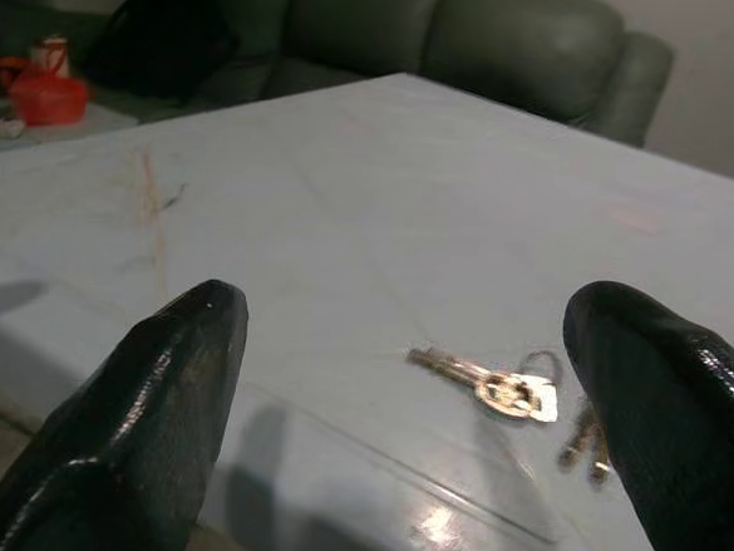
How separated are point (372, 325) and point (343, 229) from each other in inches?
3.68

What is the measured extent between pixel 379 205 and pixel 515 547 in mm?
241

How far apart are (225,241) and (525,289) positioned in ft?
0.56

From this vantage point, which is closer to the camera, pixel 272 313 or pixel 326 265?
pixel 272 313

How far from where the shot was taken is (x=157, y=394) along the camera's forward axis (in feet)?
0.21

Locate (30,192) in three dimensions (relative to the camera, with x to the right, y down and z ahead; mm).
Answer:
(-178, -44, 268)

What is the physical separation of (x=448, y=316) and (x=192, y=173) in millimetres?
194

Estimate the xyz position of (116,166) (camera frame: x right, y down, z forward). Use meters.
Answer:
(-0.157, -0.068, 0.317)

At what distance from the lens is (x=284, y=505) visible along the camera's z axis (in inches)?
6.13

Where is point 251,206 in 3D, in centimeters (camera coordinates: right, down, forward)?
(-7.0, -4.2, 30.9)

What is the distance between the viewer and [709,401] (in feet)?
0.21

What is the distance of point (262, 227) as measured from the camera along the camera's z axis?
0.947ft

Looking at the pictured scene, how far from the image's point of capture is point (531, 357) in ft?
0.78

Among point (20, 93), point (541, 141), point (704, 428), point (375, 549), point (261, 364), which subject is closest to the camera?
point (704, 428)

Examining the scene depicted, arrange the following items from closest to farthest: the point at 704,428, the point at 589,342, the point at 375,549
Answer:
1. the point at 704,428
2. the point at 589,342
3. the point at 375,549

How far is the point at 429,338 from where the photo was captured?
234 mm

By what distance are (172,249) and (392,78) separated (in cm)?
60.9

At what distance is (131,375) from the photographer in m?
0.06

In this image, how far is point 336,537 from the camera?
0.496 ft

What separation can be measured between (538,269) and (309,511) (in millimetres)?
223

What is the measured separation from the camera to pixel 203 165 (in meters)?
0.35

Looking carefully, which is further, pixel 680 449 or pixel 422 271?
pixel 422 271

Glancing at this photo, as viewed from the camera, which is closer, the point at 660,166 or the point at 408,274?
the point at 408,274
